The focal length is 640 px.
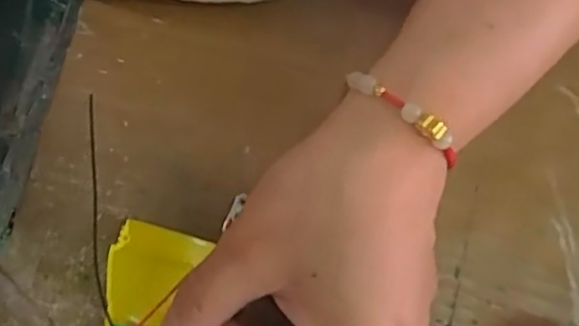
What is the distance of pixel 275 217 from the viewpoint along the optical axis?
0.211m

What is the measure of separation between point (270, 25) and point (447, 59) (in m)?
0.094

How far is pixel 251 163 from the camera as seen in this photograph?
0.918 feet

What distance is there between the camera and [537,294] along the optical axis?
0.957ft

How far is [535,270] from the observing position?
29.3 cm

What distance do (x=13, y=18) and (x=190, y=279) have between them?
0.508 ft

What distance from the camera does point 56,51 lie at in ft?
0.921

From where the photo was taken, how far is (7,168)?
0.267m

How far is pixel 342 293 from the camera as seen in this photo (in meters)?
0.200

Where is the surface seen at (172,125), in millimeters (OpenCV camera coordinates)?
(-53, -17, 278)

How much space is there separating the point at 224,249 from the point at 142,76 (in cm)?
10.0

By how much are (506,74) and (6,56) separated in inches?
8.21

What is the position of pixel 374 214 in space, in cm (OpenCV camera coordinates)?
(2.4, 1.5, 20.4)

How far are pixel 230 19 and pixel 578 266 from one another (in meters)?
0.177

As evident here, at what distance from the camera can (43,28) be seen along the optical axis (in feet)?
0.929

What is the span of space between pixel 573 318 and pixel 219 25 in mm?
188

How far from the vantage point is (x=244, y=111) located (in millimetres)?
281

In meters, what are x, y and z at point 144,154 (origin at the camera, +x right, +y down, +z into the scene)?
(-0.065, -0.004, 0.275)
